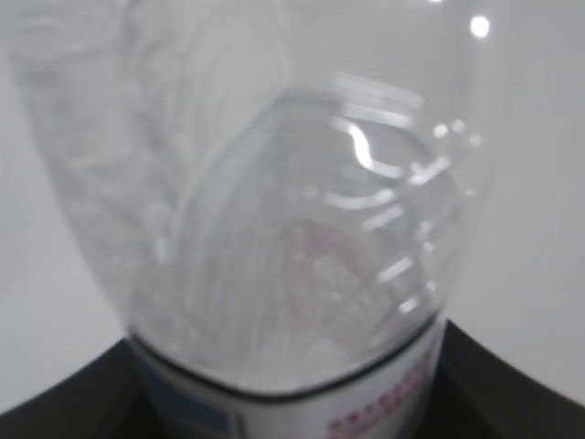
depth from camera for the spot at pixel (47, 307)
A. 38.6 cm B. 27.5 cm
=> A.
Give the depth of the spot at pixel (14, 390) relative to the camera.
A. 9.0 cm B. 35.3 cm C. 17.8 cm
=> B.
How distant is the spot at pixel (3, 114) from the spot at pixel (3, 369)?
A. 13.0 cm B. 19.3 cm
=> B.
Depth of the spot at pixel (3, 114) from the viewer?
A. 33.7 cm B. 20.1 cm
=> A.
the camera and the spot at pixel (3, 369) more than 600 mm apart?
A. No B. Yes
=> A.
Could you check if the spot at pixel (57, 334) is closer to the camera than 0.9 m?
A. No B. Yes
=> B.
